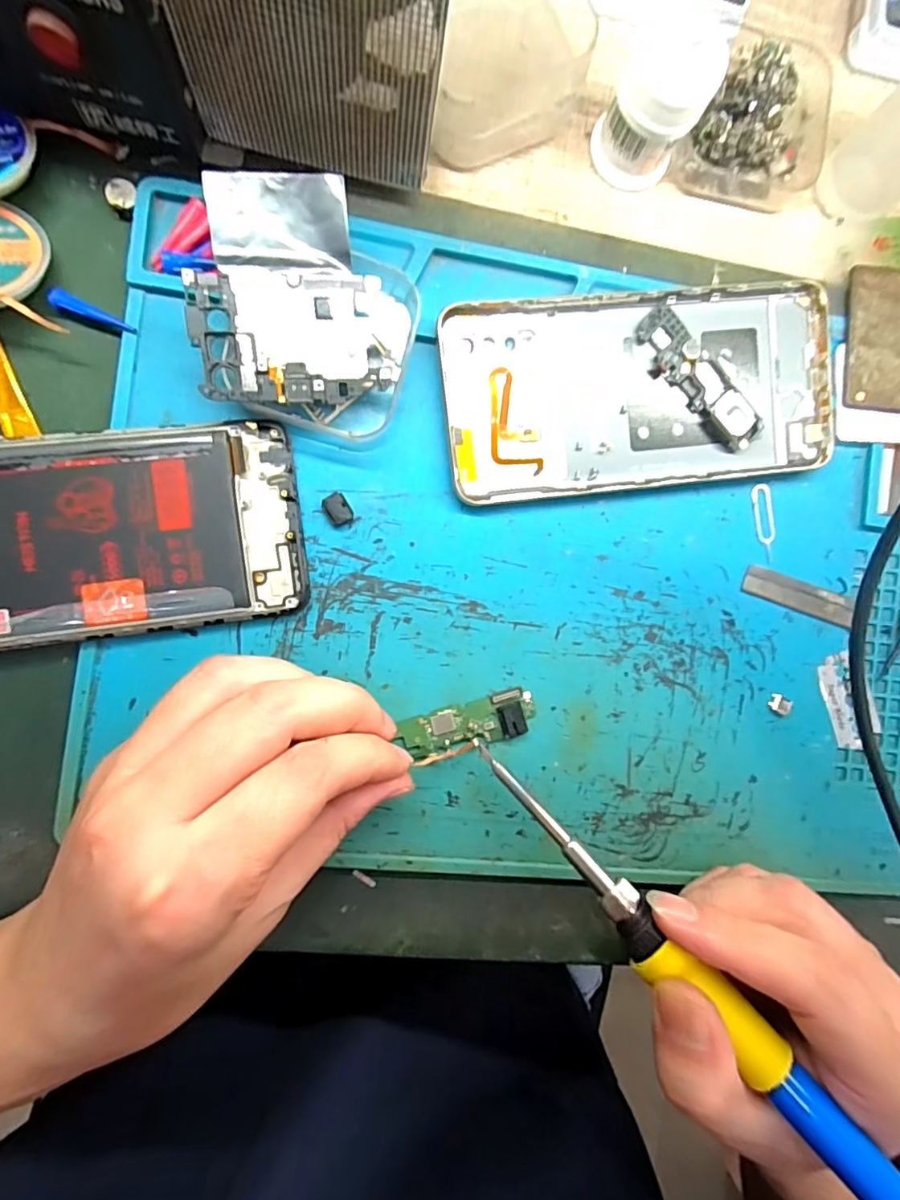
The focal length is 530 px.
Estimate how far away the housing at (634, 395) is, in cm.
21.5
